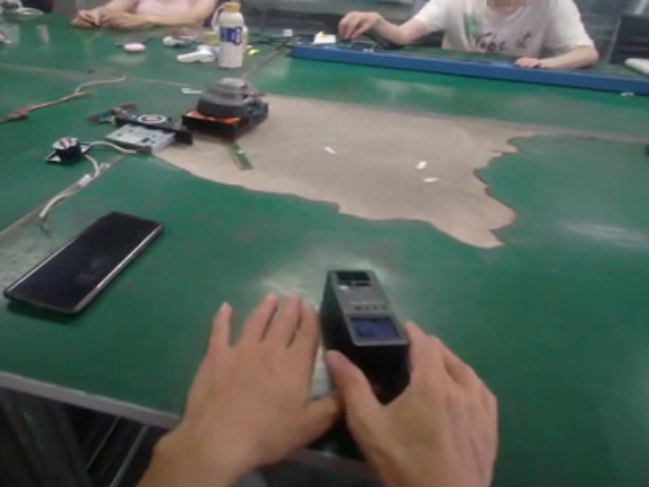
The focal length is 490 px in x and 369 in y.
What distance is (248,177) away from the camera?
2.251ft

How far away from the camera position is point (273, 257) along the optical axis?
0.540 m

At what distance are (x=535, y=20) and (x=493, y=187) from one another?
52.52 inches

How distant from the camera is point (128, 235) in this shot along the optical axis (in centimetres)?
53.0

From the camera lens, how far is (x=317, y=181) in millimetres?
701

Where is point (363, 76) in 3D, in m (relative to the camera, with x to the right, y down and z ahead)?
(0.121, -0.633, 1.339)

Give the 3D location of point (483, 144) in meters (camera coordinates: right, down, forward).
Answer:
(0.293, -0.242, 0.904)

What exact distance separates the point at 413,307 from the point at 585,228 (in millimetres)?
326

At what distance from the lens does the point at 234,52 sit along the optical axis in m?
1.154

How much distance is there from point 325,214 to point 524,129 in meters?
0.603

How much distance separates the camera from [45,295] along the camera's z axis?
17.59 inches

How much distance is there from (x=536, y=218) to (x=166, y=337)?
1.681 ft

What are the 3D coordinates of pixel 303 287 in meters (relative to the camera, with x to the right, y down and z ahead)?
(-0.022, 0.052, 0.502)

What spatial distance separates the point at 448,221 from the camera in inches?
25.91

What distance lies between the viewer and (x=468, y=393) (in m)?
0.391

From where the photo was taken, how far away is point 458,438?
14.06 inches
